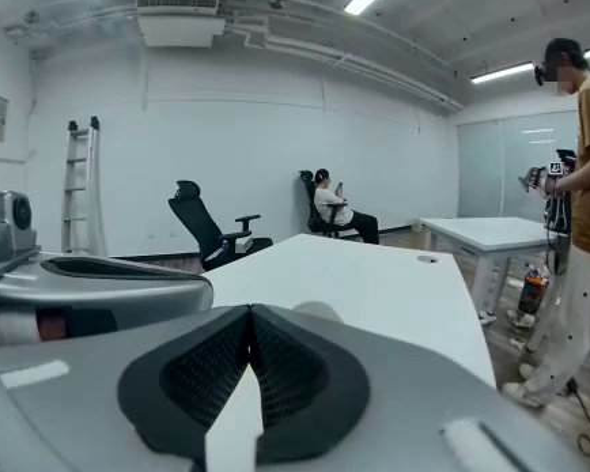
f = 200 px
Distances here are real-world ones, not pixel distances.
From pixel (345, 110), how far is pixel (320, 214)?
roughly 5.6 feet

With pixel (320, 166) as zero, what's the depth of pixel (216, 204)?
roughly -1.6 feet

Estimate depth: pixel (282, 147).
roughly 8.3 feet

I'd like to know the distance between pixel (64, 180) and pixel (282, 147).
roughly 8.9 feet

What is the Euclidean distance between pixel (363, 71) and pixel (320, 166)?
roughly 5.3 feet

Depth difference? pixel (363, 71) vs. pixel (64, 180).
roughly 3.8 feet

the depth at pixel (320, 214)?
roughly 8.4 feet

